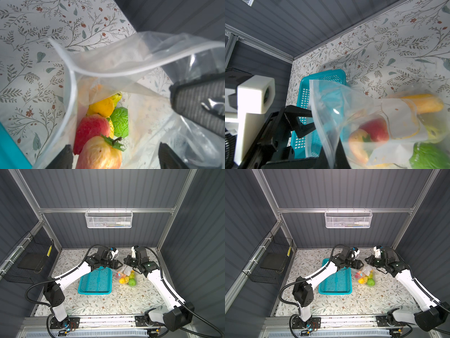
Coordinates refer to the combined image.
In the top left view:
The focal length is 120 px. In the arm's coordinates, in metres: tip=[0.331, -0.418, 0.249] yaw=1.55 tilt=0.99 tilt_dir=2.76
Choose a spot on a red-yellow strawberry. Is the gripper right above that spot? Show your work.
Red-yellow strawberry: at (98, 160)
Where the gripper would land: (84, 147)
Error right in the image ≈ 0.015 m
Error up in the image ≈ -0.013 m
Image right, in the arm's axes = (cos(yaw), sin(yaw)) = (cos(1.55), sin(1.55)) = (0.021, 1.000)
Image up, in the arm's axes = (-sin(yaw), cos(yaw)) = (-1.000, 0.021)
Move = error right · image right + error up · image up = 0.015 · (0.021, 1.000) + (-0.013) · (-1.000, 0.021) = (0.013, 0.015) m
Target = tip + move = (0.331, -0.418) + (0.013, 0.015) = (0.344, -0.403) m
Distance to move = √(0.013² + 0.015²) = 0.01985 m
Lined up (within 0.02 m)? 0.01985 < 0.02, so yes
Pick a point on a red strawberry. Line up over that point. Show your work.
Red strawberry: at (90, 128)
Where the gripper would land: (84, 147)
Error right in the image ≈ 0.017 m
Error up in the image ≈ 0.025 m
Image right, in the arm's axes = (cos(yaw), sin(yaw)) = (cos(1.55), sin(1.55)) = (0.021, 1.000)
Image up, in the arm's axes = (-sin(yaw), cos(yaw)) = (-1.000, 0.021)
Move = error right · image right + error up · image up = 0.017 · (0.021, 1.000) + 0.025 · (-1.000, 0.021) = (-0.025, 0.018) m
Target = tip + move = (0.331, -0.418) + (-0.025, 0.018) = (0.306, -0.400) m
Distance to move = √((-0.025)² + 0.018²) = 0.031 m
Lined up before moving (within 0.02 m)? 0.031 ≥ 0.02, so no
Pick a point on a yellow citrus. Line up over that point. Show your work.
Yellow citrus: at (101, 107)
Where the gripper would land: (84, 147)
Error right in the image ≈ 0.046 m
Error up in the image ≈ 0.068 m
Image right, in the arm's axes = (cos(yaw), sin(yaw)) = (cos(1.55), sin(1.55)) = (0.021, 1.000)
Image up, in the arm's axes = (-sin(yaw), cos(yaw)) = (-1.000, 0.021)
Move = error right · image right + error up · image up = 0.046 · (0.021, 1.000) + 0.068 · (-1.000, 0.021) = (-0.067, 0.047) m
Target = tip + move = (0.331, -0.418) + (-0.067, 0.047) = (0.264, -0.371) m
Distance to move = √((-0.067)² + 0.047²) = 0.082 m
Lined up before moving (within 0.02 m)? 0.082 ≥ 0.02, so no
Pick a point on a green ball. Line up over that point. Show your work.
Green ball: at (119, 120)
Where the gripper would land: (84, 147)
Error right in the image ≈ 0.112 m
Error up in the image ≈ 0.051 m
Image right, in the arm's axes = (cos(yaw), sin(yaw)) = (cos(1.55), sin(1.55)) = (0.021, 1.000)
Image up, in the arm's axes = (-sin(yaw), cos(yaw)) = (-1.000, 0.021)
Move = error right · image right + error up · image up = 0.112 · (0.021, 1.000) + 0.051 · (-1.000, 0.021) = (-0.049, 0.113) m
Target = tip + move = (0.331, -0.418) + (-0.049, 0.113) = (0.282, -0.305) m
Distance to move = √((-0.049)² + 0.113²) = 0.123 m
Lined up before moving (within 0.02 m)? 0.123 ≥ 0.02, so no
